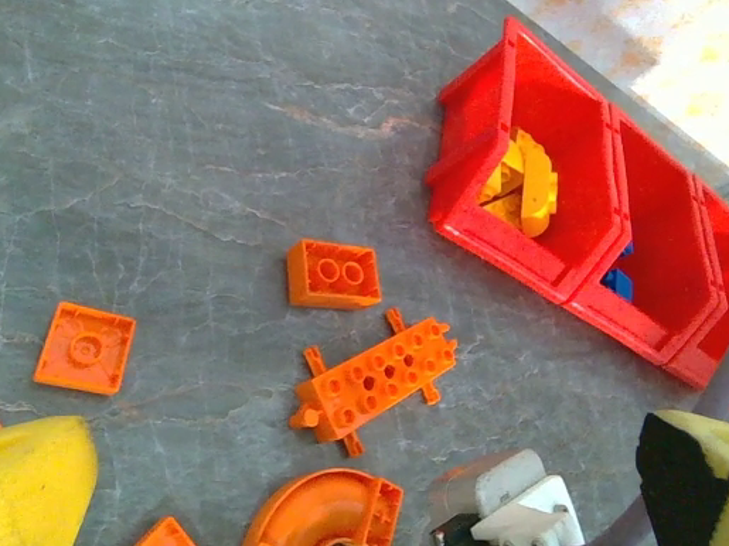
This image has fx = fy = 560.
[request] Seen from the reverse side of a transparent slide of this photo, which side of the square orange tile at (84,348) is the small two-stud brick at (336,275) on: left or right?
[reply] left
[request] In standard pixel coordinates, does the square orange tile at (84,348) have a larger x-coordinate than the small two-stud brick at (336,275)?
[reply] no
